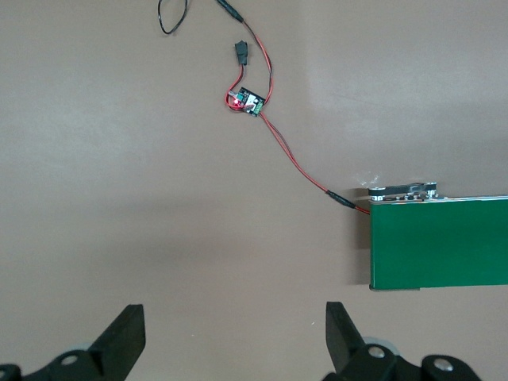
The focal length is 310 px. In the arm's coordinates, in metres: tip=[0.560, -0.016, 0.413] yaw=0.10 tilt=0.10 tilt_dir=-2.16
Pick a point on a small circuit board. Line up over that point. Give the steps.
Small circuit board: pixel (251, 102)
Where the gripper would land: (264, 190)
Gap right in the picture ~ -0.021 m
Gap up in the picture ~ 0.160 m
Picture right, in the arm's axes = (cos(yaw), sin(yaw)) = (cos(0.10), sin(0.10)) = (0.995, 0.100)
Picture up, in the arm's axes = (-sin(yaw), cos(yaw)) = (-0.100, 0.995)
Move = gap right * picture right + gap up * picture up = -0.021 * (0.995, 0.100) + 0.160 * (-0.100, 0.995) = (-0.037, 0.157) m
Goal = tip + move = (0.560, -0.016) + (-0.037, 0.157) = (0.523, 0.141) m
Distance to move = sqrt((-0.037)**2 + 0.157**2) = 0.161 m
Lined up before moving (within 0.02 m)? 0.161 >= 0.02, so no
